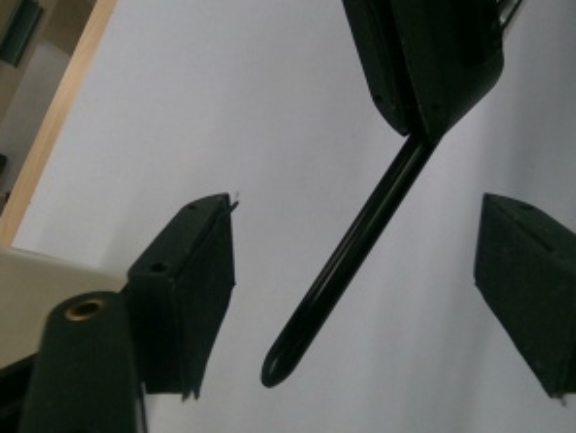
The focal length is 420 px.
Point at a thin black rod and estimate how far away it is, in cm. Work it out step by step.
Pixel: (293, 340)
Opposite edges: (265, 385), (421, 142)
Size in pixels = √((421 - 265)² + (385 - 142)²) = 289 px
True size ≈ 6.9 cm
Distance from the camera = focal length × true size / size in pixels = 420 × 6.9 / 289 = 10.0 cm
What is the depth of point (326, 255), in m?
0.20
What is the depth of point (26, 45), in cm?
127.5
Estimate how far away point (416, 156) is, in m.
0.10
